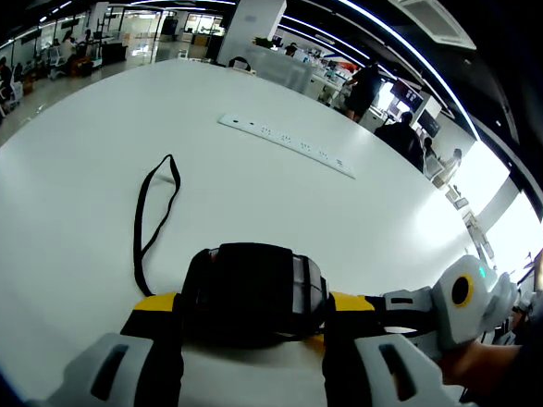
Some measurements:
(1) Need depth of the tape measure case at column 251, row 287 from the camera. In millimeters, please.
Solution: around 78 mm
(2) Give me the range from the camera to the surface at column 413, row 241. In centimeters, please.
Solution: around 33.1 cm
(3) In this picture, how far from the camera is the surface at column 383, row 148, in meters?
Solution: around 0.772 m
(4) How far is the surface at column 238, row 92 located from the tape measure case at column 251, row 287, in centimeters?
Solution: around 55.7 cm
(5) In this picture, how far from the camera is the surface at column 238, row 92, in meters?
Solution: around 0.495 m
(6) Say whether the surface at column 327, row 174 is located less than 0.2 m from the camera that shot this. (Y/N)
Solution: N
